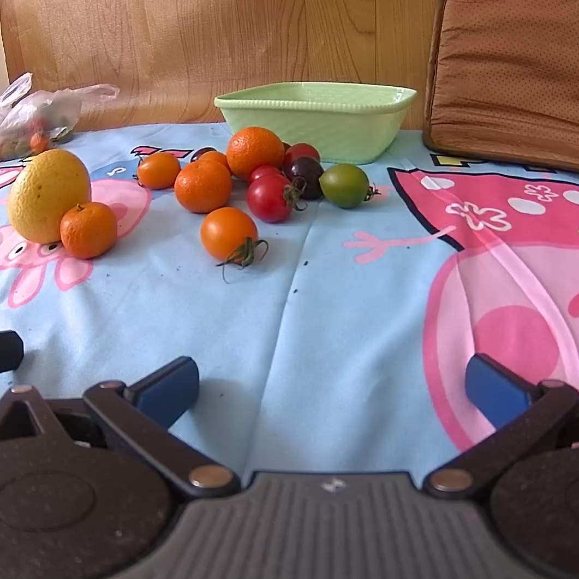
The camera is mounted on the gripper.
- the orange tomato near (229, 234) broader than 1.7 cm
- yes
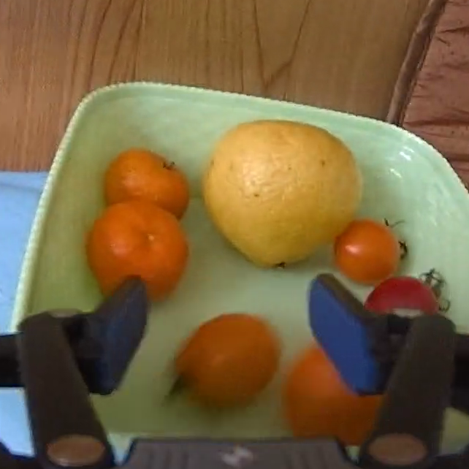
- the big yellow citrus fruit near (282, 193) broader than 3.1 cm
- yes
